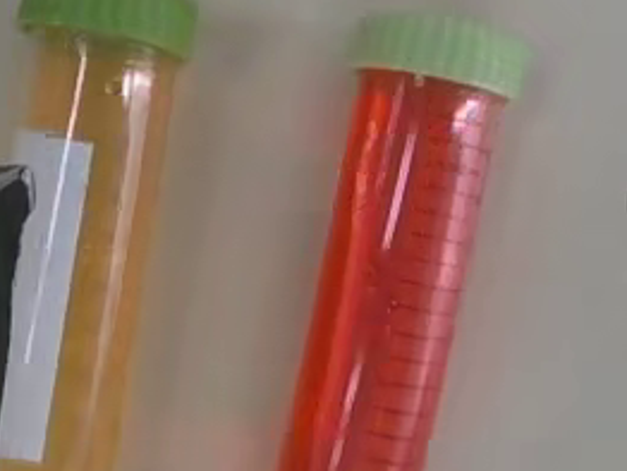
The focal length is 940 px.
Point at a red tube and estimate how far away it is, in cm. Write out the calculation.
Position in the image: (391, 300)
Opposite edges: (313, 299), (453, 333)
Span in pixels = sqrt((453 - 313)^2 + (333 - 299)^2) = 144 px
Actual span: about 2.9 cm
Depth = focal length * actual span / span in pixels = 940 * 2.9 / 144 = 18.9 cm
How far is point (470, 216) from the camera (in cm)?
18.8
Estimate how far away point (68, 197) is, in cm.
17.2
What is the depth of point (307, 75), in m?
0.203
